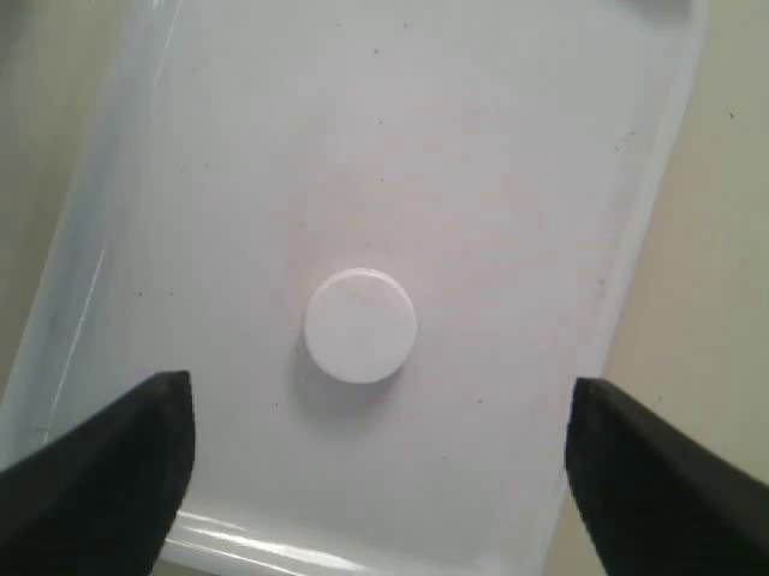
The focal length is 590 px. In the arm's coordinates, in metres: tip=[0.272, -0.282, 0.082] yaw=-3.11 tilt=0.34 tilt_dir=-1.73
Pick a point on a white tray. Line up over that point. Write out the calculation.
White tray: at (471, 150)
Where the gripper would land: (370, 345)
Error right in the picture ≈ 0.038 m
Error up in the picture ≈ 0.070 m
Picture right, in the arm's axes = (cos(yaw), sin(yaw)) = (cos(-3.11), sin(-3.11)) = (-1.000, -0.032)
Picture up, in the arm's axes = (-sin(yaw), cos(yaw)) = (0.032, -1.000)
Move = error right * picture right + error up * picture up = 0.038 * (-1.000, -0.032) + 0.070 * (0.032, -1.000) = (-0.036, -0.071) m
Target = tip + move = (0.272, -0.282) + (-0.036, -0.071) = (0.236, -0.353) m
Distance to move = sqrt((-0.036)^2 + (-0.071)^2) = 0.080 m
Lined up already (within 0.02 m)? 0.080 >= 0.02, so no
